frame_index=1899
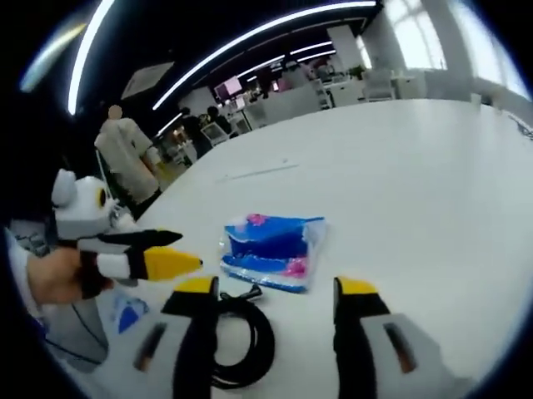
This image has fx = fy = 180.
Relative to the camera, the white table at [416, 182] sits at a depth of twenty-one centimetres.
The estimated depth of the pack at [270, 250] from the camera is twenty-one centimetres.
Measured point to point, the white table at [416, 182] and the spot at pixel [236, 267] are thirty centimetres apart.
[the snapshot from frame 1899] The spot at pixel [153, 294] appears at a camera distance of twenty-four centimetres.
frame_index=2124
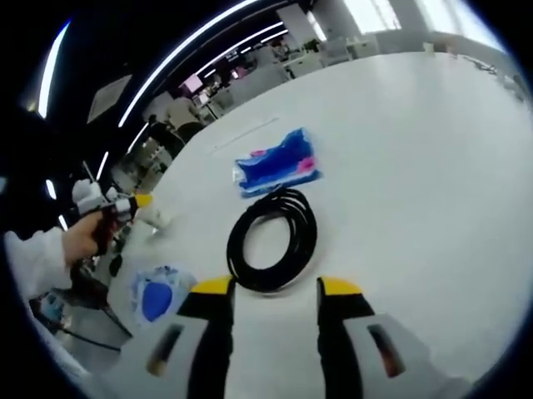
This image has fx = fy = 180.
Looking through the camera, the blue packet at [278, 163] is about twenty-six centimetres away.
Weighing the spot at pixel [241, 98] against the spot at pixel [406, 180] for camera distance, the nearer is the spot at pixel [406, 180].
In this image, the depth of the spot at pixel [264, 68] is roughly one hundred four centimetres.
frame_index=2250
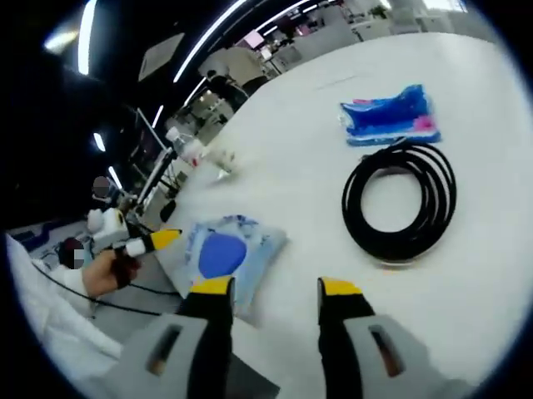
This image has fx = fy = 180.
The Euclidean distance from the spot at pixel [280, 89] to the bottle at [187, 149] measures fifty-one centimetres.
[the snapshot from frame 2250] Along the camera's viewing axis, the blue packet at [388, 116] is seventeen centimetres out.
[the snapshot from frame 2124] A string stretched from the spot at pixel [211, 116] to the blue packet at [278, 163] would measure three hundred eighty-four centimetres.
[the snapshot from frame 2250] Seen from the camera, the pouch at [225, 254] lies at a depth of twenty-three centimetres.
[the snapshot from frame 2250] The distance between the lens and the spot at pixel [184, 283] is twenty-seven centimetres.
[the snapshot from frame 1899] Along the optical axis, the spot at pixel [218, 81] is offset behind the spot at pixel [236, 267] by four hundred centimetres.
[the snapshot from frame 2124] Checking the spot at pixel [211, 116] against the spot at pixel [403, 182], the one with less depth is the spot at pixel [403, 182].
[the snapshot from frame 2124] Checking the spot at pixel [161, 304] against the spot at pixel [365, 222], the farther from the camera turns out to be the spot at pixel [161, 304].
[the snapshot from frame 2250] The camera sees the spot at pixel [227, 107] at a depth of three hundred ninety-three centimetres.
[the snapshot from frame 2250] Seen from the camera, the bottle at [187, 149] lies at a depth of thirty-six centimetres.
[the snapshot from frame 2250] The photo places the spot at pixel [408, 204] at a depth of twelve centimetres.
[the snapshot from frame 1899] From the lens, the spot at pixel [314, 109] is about one hundred eleven centimetres away.
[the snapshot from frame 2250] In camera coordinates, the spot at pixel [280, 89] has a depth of sixty-three centimetres.
